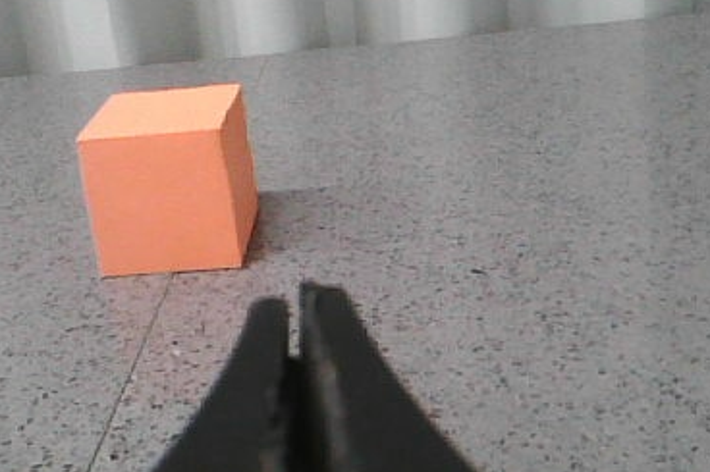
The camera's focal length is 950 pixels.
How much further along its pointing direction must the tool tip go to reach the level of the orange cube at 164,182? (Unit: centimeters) 25.1 centimeters
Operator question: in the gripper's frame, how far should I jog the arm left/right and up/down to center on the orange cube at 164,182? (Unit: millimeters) left 53 millimeters; down 94 millimeters
